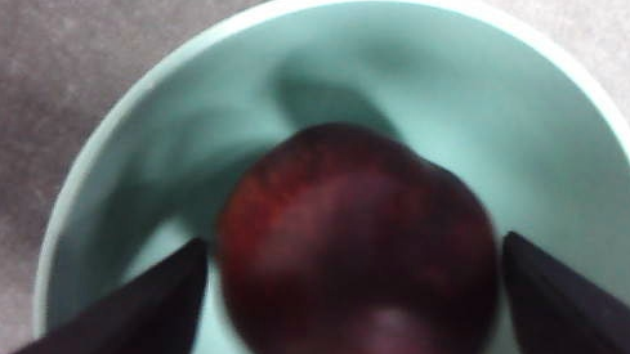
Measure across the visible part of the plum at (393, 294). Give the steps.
Physical size ≈ 5.3 cm
Edges: (230, 195), (482, 348)
Apparent size = √((482 − 230)² + (348 − 195)²) = 295 px
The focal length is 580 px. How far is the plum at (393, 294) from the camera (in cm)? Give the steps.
Depth = focal length × physical size ÷ apparent size = 580 × 5.3 ÷ 295 = 10.4 cm
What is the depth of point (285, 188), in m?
0.103
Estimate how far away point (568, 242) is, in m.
0.138
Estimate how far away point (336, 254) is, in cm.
9.6
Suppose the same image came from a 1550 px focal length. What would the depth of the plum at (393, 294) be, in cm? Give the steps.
Depth = focal length × physical size ÷ apparent size = 1550 × 5.3 ÷ 295 = 27.8 cm
